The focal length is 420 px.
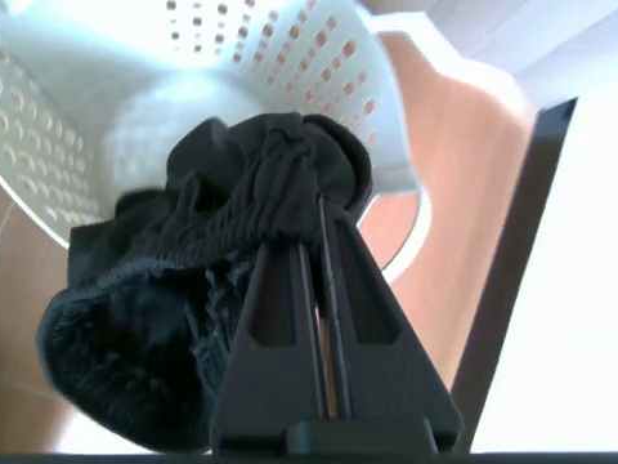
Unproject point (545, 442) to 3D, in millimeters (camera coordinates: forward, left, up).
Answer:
(568, -309, -277)

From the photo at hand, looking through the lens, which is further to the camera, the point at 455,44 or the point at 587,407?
the point at 455,44

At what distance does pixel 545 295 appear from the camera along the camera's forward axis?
2.172 feet

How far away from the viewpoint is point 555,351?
1.990ft

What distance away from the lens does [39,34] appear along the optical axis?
1.315ft

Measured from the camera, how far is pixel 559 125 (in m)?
0.769

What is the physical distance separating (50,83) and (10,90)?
82 mm

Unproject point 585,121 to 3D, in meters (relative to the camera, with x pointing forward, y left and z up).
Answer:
(0.721, -0.456, 0.182)

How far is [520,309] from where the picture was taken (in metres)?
0.691

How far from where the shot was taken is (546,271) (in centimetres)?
67.7

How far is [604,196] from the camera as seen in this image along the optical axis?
63.5 centimetres

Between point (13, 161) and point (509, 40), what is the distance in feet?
2.376

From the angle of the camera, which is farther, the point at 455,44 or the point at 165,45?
the point at 455,44

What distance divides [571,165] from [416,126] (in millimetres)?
255

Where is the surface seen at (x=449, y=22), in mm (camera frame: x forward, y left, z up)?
(703, -231, 345)

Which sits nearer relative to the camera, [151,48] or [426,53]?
[151,48]

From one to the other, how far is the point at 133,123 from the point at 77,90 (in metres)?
0.115

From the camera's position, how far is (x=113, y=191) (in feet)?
1.974

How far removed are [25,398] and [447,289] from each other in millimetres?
699

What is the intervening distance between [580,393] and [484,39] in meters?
0.551

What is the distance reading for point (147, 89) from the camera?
0.617m
